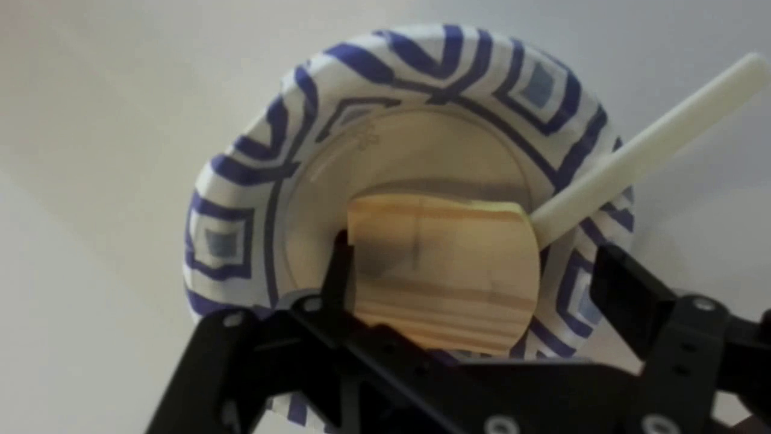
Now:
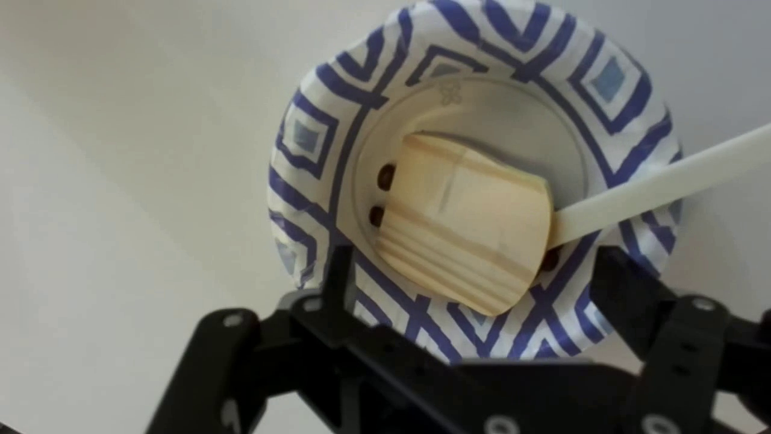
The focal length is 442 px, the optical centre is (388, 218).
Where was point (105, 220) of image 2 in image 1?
[9, 226]
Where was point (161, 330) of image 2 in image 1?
[77, 344]
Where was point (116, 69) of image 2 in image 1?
[13, 61]
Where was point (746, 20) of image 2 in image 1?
[671, 26]
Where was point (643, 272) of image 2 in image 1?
on the gripper
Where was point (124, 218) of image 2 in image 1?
[30, 223]
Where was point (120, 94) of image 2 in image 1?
[19, 88]
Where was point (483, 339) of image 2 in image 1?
hidden
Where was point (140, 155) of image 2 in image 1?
[44, 155]
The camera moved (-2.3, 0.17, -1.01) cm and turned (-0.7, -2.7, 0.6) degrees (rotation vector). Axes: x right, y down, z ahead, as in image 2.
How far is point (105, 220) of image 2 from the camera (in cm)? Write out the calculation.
In image 1: (9, 226)
Lens distortion: small
With the camera's turn undone = (9, 226) rotated by (0.7, 2.7, -0.6) degrees = (44, 224)
Parallax in x = 44 − 105 = -61 px
Pixels from centre = 44 − 388 = -344 px
Depth = (focal length × move right − pixels from centre × move ahead) / parallax = (442 × (-2.3) − (-344) × (-1.01)) / (-61) = (-1016.6 − 347.44) / (-61) = -1364.04 / (-61) = 22.4 cm
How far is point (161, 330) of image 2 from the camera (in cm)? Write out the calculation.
In image 1: (77, 344)
Lens distortion: small
With the camera's turn undone = (77, 344) rotated by (0.7, 2.7, -0.6) degrees = (109, 337)
Parallax in x = 109 − 161 = -52 px
Pixels from centre = 109 − 388 = -279 px
Depth = (focal length × move right − pixels from centre × move ahead) / parallax = (442 × (-2.3) − (-279) × (-1.01)) / (-52) = (-1016.6 − 281.79) / (-52) = -1298.39 / (-52) = 25.0 cm
